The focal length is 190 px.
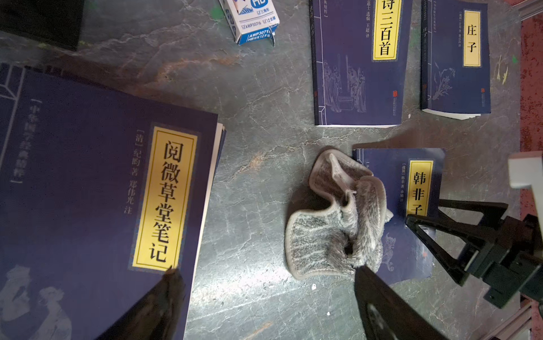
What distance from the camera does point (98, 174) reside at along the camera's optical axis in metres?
0.132

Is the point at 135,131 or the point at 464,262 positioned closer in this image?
the point at 135,131

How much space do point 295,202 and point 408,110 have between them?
246mm

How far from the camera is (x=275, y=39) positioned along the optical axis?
0.214 meters

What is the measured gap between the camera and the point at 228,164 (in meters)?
0.194

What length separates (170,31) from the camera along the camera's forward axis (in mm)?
173

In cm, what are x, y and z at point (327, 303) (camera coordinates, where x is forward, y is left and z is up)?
(24.3, -7.4, -16.0)

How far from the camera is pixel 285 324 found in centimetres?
21.9

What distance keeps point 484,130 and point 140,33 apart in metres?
0.626

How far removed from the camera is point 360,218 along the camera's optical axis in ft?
0.742

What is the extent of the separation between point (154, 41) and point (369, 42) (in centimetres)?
24.9

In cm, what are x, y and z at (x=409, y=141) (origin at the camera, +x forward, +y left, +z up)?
(31.1, -22.9, 4.2)

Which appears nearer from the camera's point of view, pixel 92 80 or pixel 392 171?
pixel 92 80

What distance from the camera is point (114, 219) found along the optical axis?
0.439 ft

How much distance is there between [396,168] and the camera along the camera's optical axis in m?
0.273

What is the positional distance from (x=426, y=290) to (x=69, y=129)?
50.2 cm

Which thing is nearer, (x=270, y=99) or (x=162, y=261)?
(x=162, y=261)

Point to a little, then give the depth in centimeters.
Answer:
[331, 224], 23.2 centimeters
